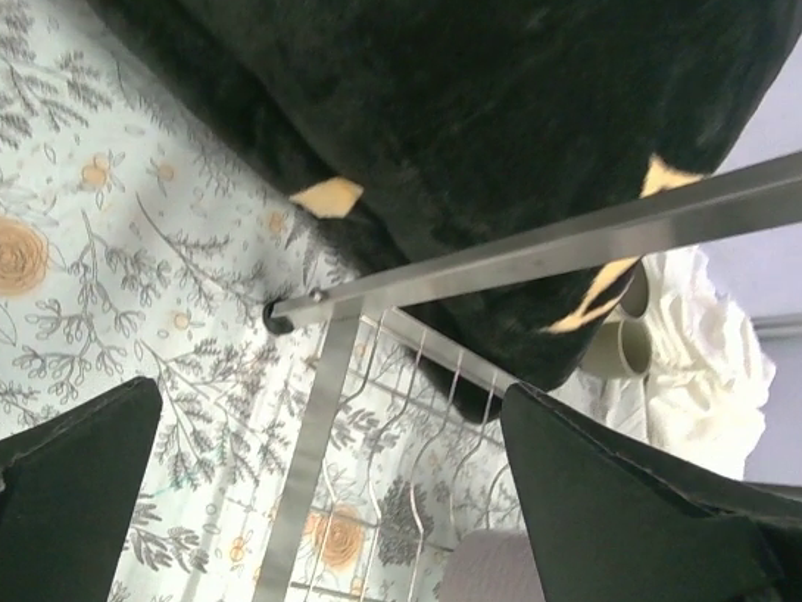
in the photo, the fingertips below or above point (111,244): below
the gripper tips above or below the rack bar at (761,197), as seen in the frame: below
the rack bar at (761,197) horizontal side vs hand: right
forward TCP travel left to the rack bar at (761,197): 3.6 cm
